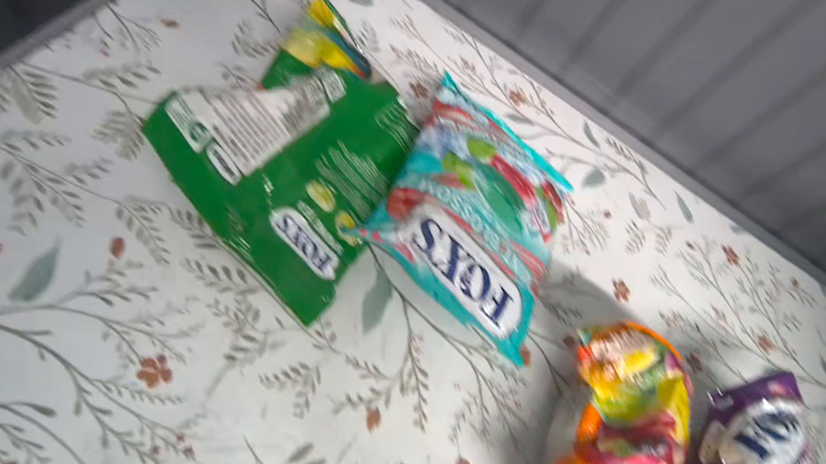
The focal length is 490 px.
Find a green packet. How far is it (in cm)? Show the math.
Position in the image: (286, 160)
Endpoints: (216, 232), (372, 82)
Apparent size = √((372 - 216)² + (232 - 82)²) = 216 px
Actual size ≈ 12.5 cm
Depth = focal length × actual size / apparent size = 490 × 12.5 / 216 = 28.4 cm
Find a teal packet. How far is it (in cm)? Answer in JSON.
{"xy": [468, 218], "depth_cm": 28.5}
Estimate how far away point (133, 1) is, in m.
0.314
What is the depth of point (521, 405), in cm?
29.8
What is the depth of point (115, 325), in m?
0.232
